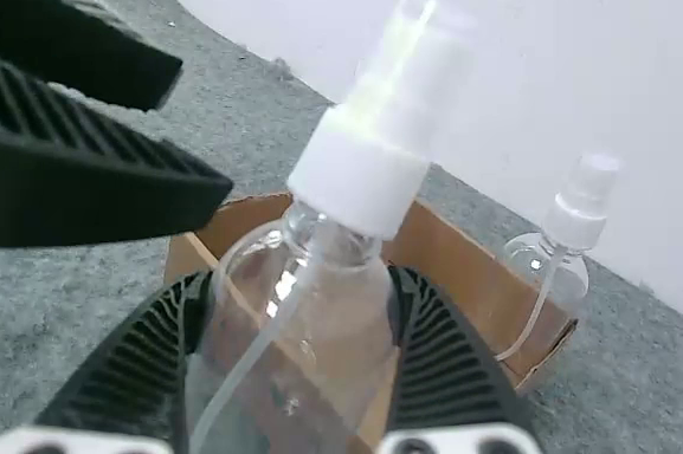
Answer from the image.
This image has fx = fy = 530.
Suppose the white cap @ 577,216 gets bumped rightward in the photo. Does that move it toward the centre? no
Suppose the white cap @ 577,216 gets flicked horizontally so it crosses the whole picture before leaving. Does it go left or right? left
